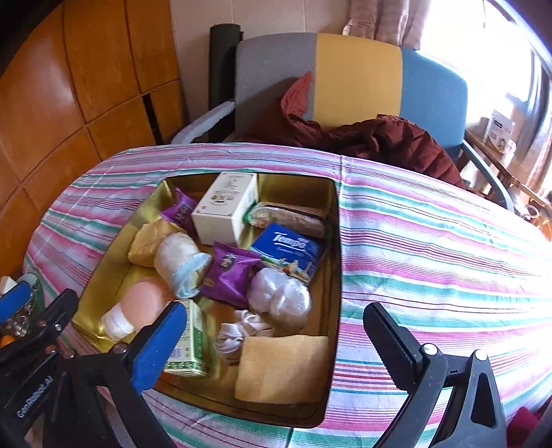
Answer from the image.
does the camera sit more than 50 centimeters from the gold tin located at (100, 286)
no

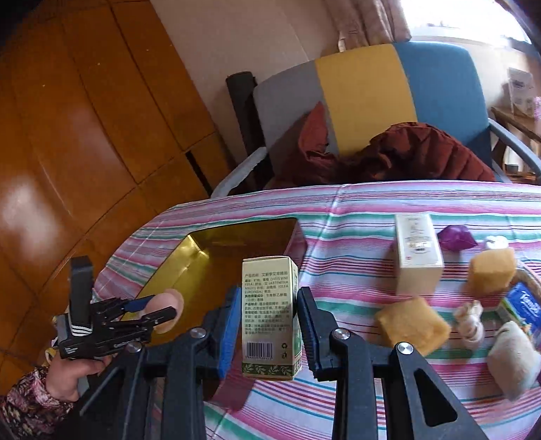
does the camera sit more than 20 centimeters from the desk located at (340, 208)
yes

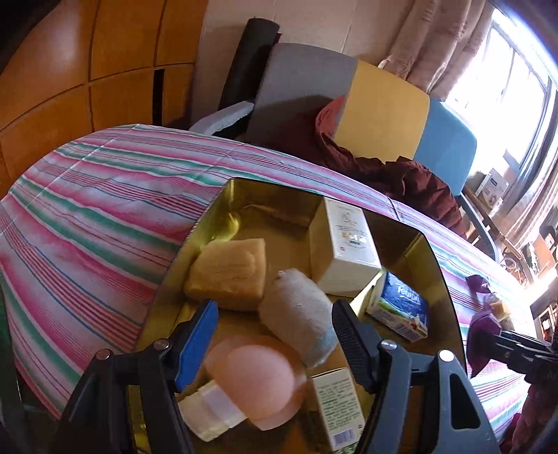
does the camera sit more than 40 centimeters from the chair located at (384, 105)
yes

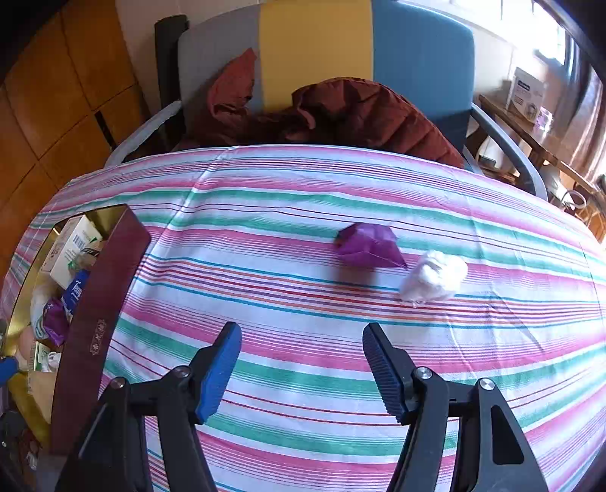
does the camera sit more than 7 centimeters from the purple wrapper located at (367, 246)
yes

